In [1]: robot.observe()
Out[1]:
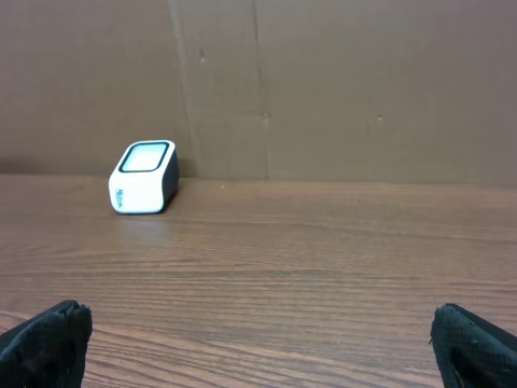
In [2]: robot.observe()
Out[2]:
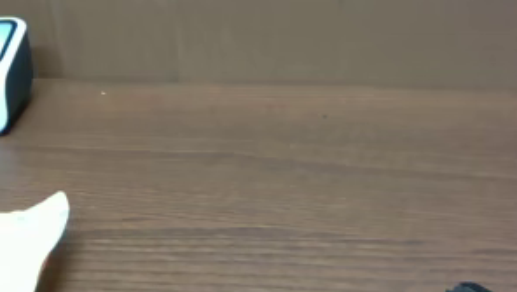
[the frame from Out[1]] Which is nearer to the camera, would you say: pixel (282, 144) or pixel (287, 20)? Pixel (287, 20) is closer.
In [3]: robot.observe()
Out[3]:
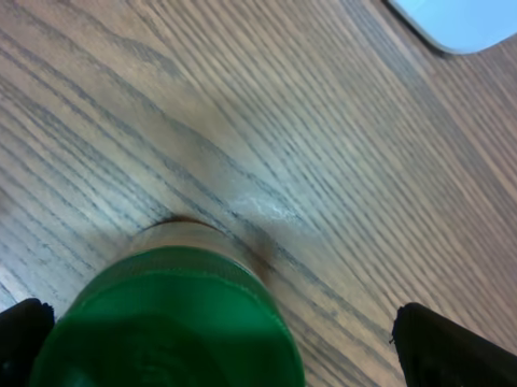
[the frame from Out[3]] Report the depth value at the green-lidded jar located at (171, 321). 7.2 cm or so.
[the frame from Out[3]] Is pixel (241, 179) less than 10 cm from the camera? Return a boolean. False
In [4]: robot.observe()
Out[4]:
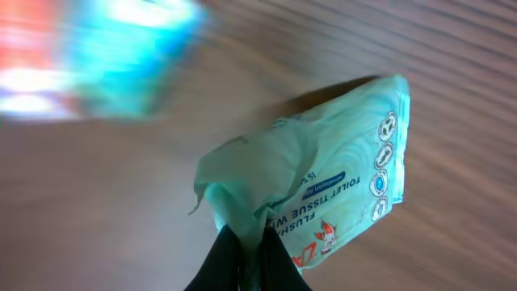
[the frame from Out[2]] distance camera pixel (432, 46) About 59.6 cm.
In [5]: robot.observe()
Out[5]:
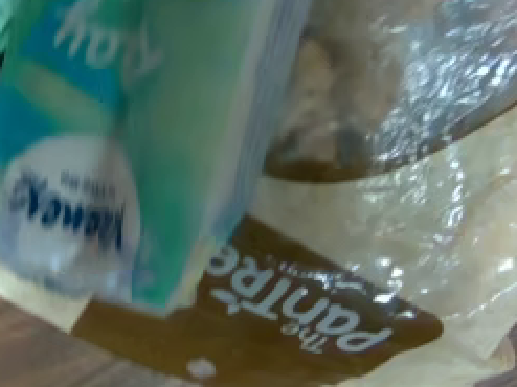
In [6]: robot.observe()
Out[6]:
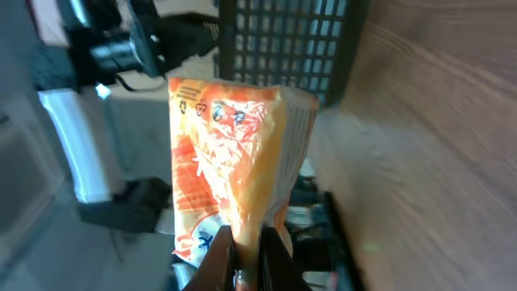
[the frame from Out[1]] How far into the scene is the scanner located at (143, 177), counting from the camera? It's 55.3 cm away.
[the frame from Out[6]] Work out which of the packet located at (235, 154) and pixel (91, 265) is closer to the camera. The packet located at (235, 154) is the nearer one.
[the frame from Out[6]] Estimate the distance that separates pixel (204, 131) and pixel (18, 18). They're about 315.0 cm apart.
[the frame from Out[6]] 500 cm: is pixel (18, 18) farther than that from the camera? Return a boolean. False
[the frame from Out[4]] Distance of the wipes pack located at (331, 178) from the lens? Close to 12.9 cm.
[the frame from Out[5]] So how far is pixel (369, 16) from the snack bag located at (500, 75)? 2.9 cm or so.
